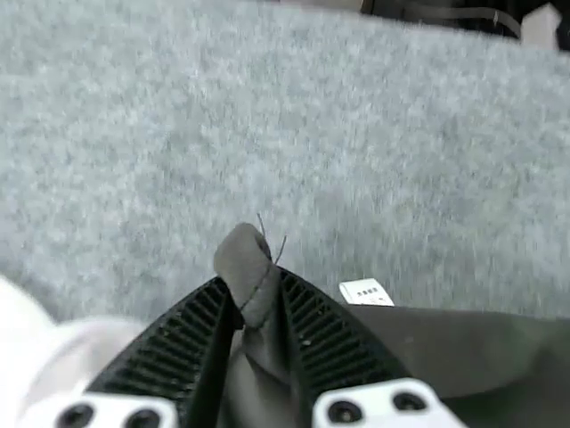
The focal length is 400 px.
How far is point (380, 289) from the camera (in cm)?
19.4
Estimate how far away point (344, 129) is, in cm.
21.6
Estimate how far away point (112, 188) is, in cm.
20.6
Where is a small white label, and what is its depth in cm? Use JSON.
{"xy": [362, 291], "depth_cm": 19.4}
